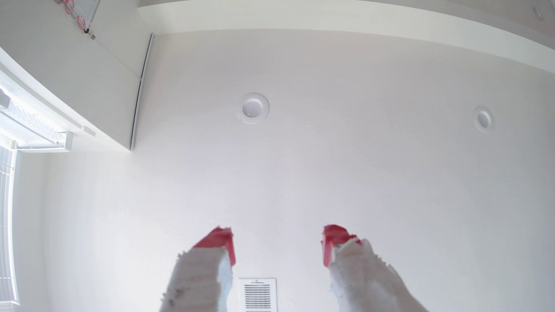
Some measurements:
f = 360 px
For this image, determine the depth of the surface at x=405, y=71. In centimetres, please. approx. 92.2 centimetres
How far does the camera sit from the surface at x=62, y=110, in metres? approx. 0.546 metres
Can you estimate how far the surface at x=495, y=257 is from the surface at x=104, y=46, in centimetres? approx. 113.5 centimetres
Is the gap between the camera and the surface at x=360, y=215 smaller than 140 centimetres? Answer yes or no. yes
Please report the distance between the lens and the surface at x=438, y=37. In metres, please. approx. 0.926 metres
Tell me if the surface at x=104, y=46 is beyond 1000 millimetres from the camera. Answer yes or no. no
